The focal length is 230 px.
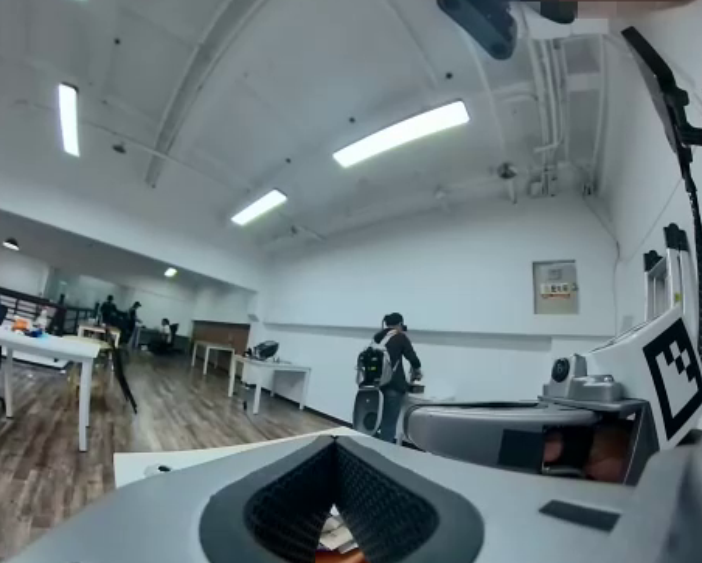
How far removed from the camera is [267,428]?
233.4 cm

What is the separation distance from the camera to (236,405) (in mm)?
2936

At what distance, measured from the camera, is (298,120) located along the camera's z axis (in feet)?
7.80

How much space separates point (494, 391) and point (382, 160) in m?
2.85

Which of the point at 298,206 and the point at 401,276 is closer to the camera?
the point at 401,276

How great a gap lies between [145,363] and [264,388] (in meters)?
2.91

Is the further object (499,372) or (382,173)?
(382,173)

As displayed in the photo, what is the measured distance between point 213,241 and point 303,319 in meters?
2.34

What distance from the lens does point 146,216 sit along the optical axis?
316.1cm

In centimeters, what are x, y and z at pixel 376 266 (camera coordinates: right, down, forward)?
(36.6, -21.4, 338.5)

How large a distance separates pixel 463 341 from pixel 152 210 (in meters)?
5.06

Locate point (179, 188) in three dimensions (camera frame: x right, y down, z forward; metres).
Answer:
(-2.914, -1.720, 3.456)

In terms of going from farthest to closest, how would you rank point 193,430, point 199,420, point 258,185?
point 258,185 > point 199,420 > point 193,430

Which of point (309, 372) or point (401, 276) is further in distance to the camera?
point (309, 372)

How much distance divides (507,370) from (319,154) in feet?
10.63

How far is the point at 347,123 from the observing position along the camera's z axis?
93.59 inches

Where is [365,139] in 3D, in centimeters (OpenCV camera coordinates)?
(13.6, -120.6, 189.7)

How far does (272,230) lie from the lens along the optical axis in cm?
456.7

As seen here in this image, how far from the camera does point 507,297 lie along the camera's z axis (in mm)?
2289

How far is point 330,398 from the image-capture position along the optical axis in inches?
126.47

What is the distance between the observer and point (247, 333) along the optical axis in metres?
4.92

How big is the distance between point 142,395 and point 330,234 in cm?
383.2

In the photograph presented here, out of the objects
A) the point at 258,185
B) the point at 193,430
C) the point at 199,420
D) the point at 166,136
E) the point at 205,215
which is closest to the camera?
the point at 193,430
